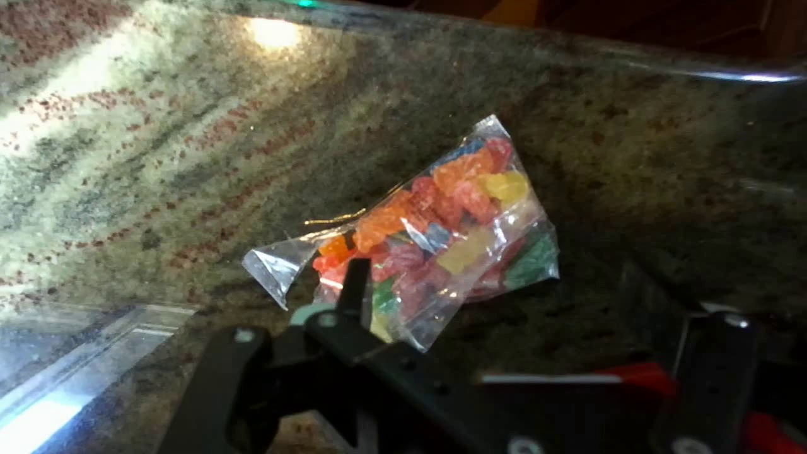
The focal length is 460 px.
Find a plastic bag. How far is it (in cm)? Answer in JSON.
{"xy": [455, 238], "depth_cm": 20.9}
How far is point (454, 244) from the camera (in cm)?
20.8
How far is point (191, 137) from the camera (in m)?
0.23
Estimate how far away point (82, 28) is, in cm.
21.7
